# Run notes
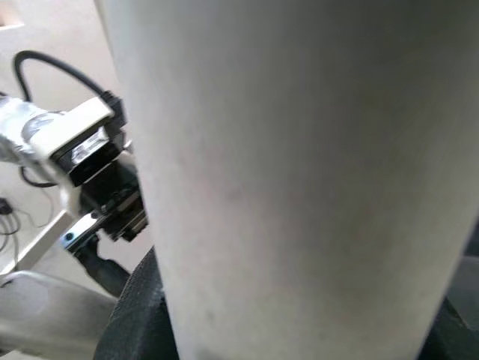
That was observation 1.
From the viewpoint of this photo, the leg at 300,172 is 1.8 in away.
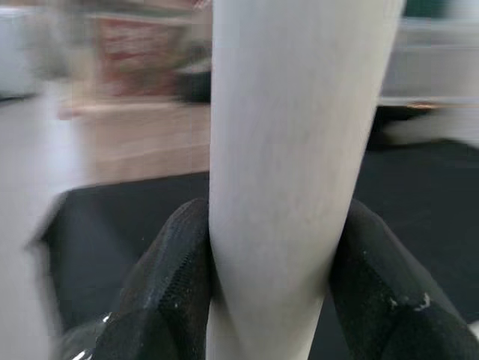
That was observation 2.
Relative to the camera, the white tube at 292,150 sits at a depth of 2.2 in.
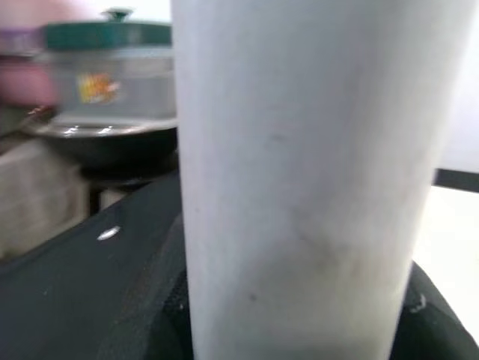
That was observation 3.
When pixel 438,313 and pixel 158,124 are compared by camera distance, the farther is pixel 158,124.
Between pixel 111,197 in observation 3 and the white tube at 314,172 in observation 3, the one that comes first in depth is the white tube at 314,172 in observation 3.
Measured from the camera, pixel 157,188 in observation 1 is 2.2 in away.
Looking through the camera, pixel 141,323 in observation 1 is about 2.4 in away.
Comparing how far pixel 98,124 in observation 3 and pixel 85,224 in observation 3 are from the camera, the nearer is pixel 85,224 in observation 3.
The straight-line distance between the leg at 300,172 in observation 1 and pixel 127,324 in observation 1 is 1.8 in.
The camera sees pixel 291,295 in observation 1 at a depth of 2.1 in.
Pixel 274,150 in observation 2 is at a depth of 2.2 in.
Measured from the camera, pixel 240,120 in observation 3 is 1.9 in away.
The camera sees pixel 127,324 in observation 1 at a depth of 2.4 in.
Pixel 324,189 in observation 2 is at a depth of 2.4 in.
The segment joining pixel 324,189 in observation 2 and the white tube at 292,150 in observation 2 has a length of 0.4 in.
